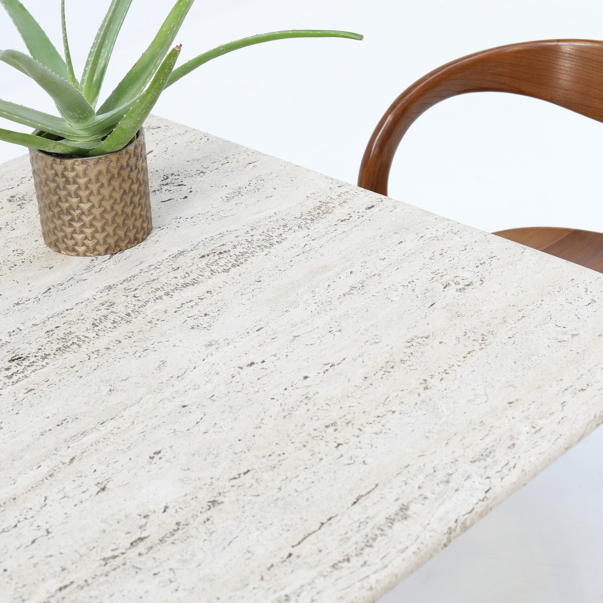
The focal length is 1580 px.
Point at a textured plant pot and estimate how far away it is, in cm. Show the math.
Pixel: (93, 199)
Edge pixels: (37, 206), (150, 194)
Size in pixels = √((150 - 37)² + (206 - 194)²) = 114 px
Real size ≈ 13.5 cm
Depth = focal length × real size / size in pixels = 1580 × 13.5 / 114 = 187.1 cm
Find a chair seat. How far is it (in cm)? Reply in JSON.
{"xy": [600, 255], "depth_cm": 241.0}
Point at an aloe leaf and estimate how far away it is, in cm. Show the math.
Pixel: (257, 41)
Edge pixels: (172, 72), (359, 35)
Size in pixels = √((359 - 172)² + (72 - 35)²) = 191 px
Real size ≈ 23.0 cm
Depth = focal length × real size / size in pixels = 1580 × 23.0 / 191 = 190.3 cm
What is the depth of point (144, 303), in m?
1.838
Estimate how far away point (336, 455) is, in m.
1.630
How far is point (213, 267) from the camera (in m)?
1.897
